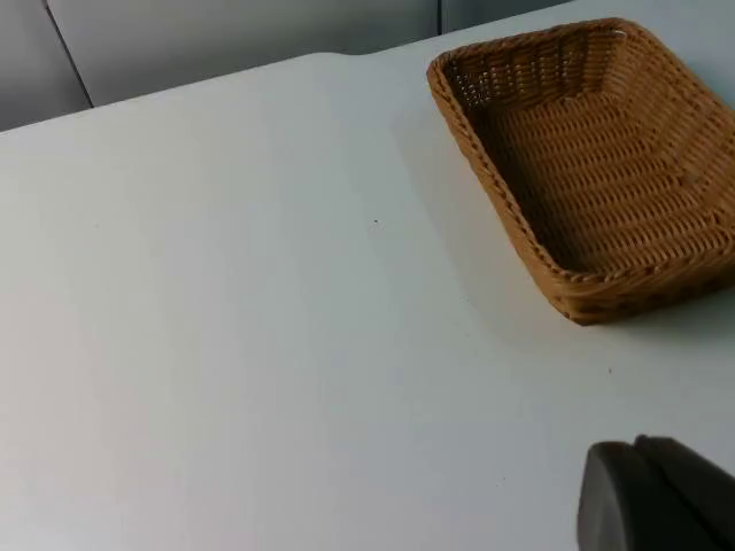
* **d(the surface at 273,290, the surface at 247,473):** 147 mm
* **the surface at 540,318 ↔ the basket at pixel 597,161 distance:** 171 mm
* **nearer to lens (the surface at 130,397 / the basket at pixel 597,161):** the surface at 130,397
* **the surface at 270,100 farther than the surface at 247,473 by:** 266 mm
